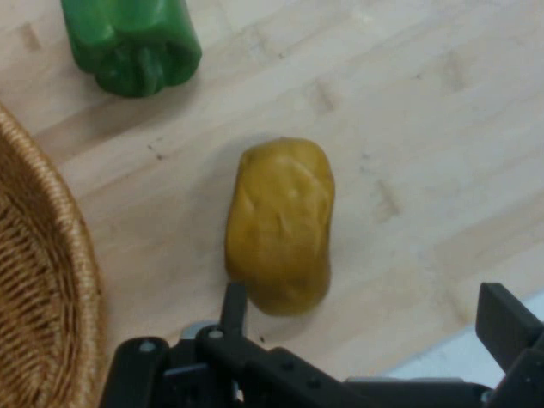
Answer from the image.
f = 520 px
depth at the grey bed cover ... No grey bed cover in view
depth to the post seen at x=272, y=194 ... Not visible
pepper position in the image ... x=131, y=41
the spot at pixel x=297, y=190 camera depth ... 10.0 inches
